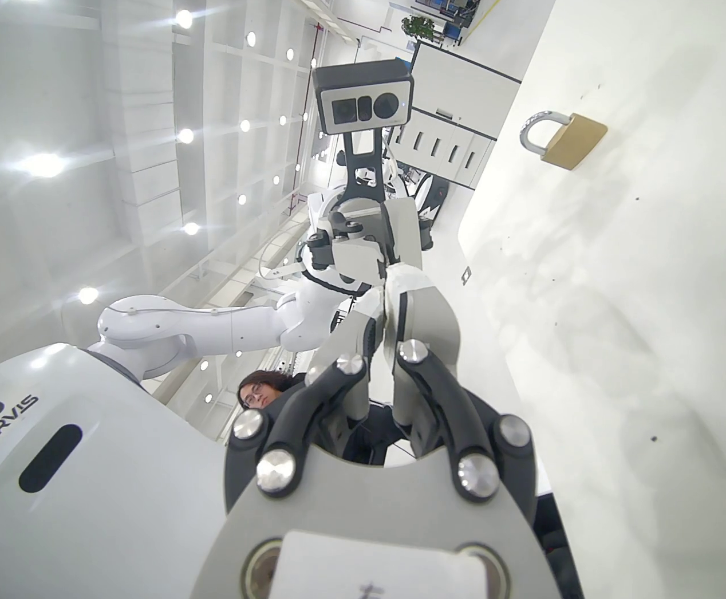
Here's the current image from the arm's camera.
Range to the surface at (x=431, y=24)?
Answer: Depth: 4.70m.
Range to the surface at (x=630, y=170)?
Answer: Depth: 0.18m.
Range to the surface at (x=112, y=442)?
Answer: Depth: 0.29m.
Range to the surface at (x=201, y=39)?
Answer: Depth: 3.12m.
